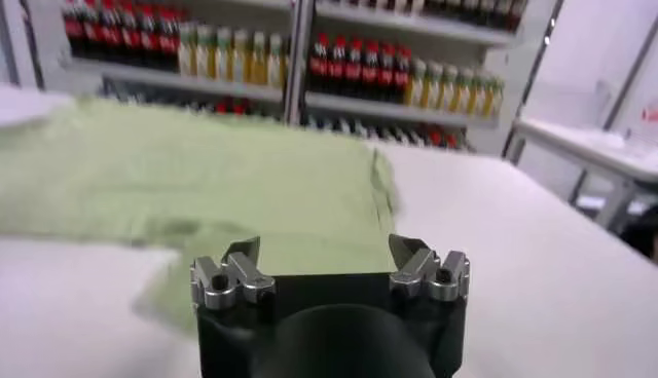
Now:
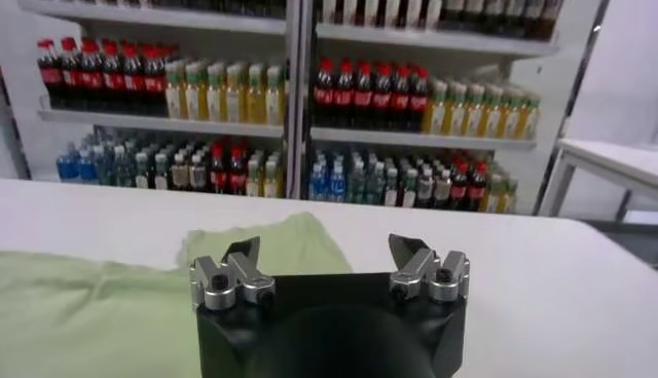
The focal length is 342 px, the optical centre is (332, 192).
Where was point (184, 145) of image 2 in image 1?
[190, 101]
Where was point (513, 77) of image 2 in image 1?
[486, 63]
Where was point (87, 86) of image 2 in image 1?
[107, 41]
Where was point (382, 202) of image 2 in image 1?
hidden
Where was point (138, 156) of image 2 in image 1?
hidden
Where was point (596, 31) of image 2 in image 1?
[552, 26]
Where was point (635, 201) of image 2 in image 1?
[586, 184]
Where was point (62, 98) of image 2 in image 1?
[82, 49]
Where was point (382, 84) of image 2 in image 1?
[371, 60]
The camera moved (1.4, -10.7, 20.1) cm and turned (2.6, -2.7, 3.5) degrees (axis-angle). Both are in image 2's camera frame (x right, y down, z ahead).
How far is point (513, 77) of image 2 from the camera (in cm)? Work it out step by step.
Match in image 1: (486, 63)
Lens distortion: small
Without the rotation = (486, 63) rotated by (-2.6, 2.7, -3.5) degrees = (495, 68)
Shift in x = 495 − 513 = -18 px
Pixels from centre = 495 − 332 = 163 px
Depth = (focal length × move right − pixels from centre × move ahead) ÷ shift = (342 × 1.4 − 163 × 20.1) ÷ (-18) = (478.8 − 3276.3) ÷ (-18) = -2797.5 ÷ (-18) = 155.4 cm
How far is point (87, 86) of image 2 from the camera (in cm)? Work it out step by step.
Match in image 1: (107, 41)
Lens distortion: small
Without the rotation = (107, 41) rotated by (-2.6, 2.7, -3.5) degrees = (125, 76)
Shift in x = 125 − 87 = 38 px
Pixels from centre = 125 − 332 = -207 px
Depth = (focal length × move right − pixels from centre × move ahead) ÷ shift = (342 × 1.4 − (-207) × 20.1) ÷ 38 = (478.8 − (-4160.7)) ÷ 38 = 4639.5 ÷ 38 = 122.1 cm
